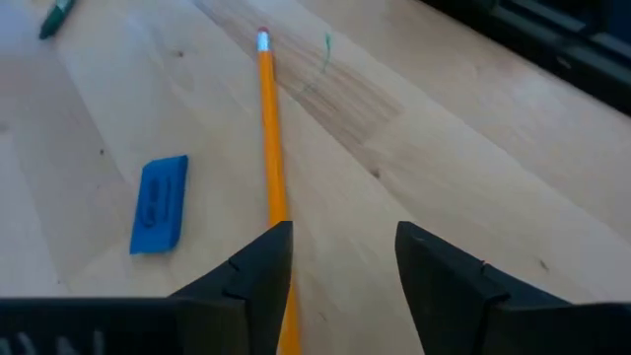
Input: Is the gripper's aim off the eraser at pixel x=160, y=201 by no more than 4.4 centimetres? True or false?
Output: false
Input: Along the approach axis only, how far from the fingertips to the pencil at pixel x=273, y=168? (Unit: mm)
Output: Estimated 43 millimetres.
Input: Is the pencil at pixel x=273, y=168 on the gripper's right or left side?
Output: Left, no doubt.
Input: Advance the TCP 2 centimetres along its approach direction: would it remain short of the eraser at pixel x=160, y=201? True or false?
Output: true
